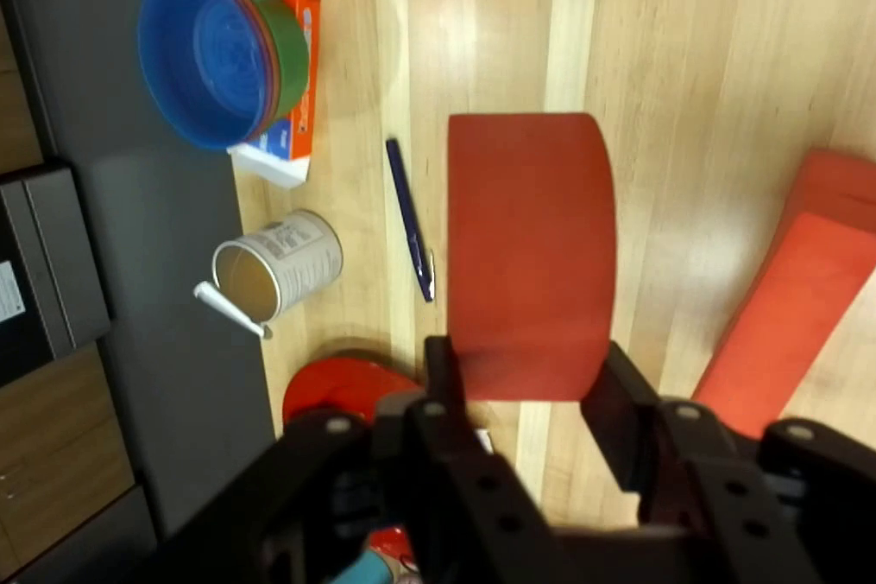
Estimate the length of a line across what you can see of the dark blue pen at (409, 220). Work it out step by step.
True span ≈ 13.5 cm
Edge pixels: (387, 140), (432, 299)
Span in the image = √((432 - 387)² + (299 - 140)²) = 165 px
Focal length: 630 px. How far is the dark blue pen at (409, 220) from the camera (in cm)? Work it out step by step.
Distance from the camera = focal length × true span / span in the image = 630 × 13.5 / 165 = 51.5 cm
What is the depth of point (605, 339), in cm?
15.3
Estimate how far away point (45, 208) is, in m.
2.44
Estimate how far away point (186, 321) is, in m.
2.56
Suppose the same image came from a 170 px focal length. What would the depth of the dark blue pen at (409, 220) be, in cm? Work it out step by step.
Distance from the camera = focal length × true span / span in the image = 170 × 13.5 / 165 = 13.9 cm
